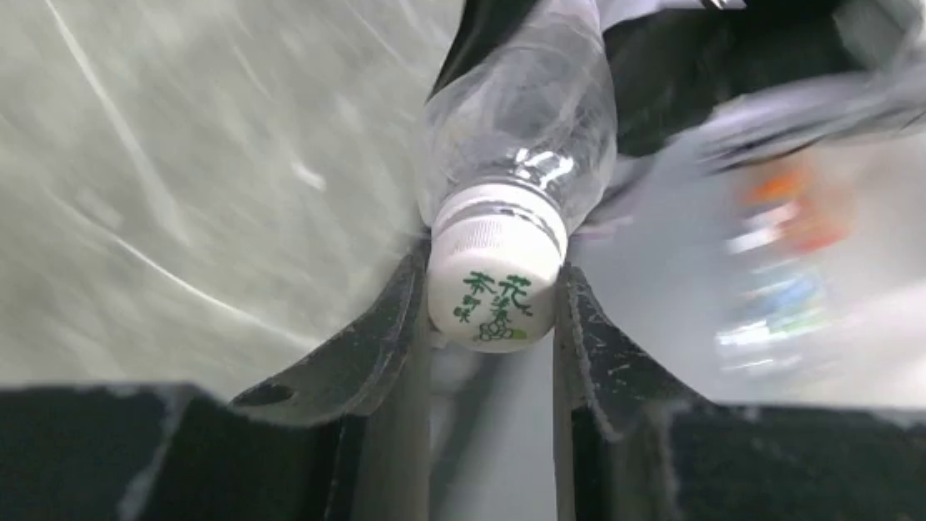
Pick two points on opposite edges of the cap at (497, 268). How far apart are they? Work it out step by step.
True span ≈ 2.6 cm
Opposite edges: (430, 259), (556, 276)
Apparent span = √((556 − 430)² + (276 − 259)²) = 127 px
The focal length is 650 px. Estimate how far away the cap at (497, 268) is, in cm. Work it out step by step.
Distance = focal length × true span ÷ apparent span = 650 × 2.6 ÷ 127 = 13.3 cm
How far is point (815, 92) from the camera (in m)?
0.160
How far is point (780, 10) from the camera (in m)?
0.167
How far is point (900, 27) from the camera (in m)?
0.141
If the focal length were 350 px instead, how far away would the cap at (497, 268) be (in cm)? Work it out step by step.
Distance = focal length × true span ÷ apparent span = 350 × 2.6 ÷ 127 = 7.2 cm
